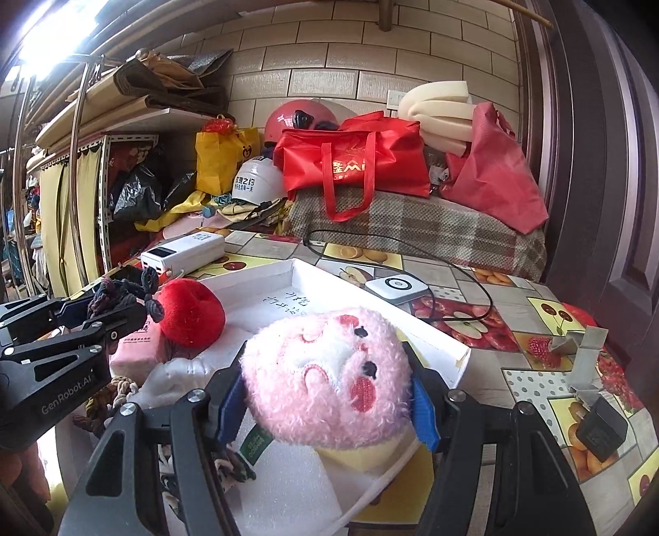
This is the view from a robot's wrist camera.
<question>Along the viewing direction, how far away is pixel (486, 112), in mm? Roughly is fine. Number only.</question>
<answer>431</answer>
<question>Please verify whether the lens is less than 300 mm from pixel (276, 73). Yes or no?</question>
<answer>No</answer>
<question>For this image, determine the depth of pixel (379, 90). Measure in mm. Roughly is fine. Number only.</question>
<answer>737</answer>
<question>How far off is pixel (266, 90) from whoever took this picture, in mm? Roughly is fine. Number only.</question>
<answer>799</answer>
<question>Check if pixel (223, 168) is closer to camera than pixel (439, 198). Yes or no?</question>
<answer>No</answer>
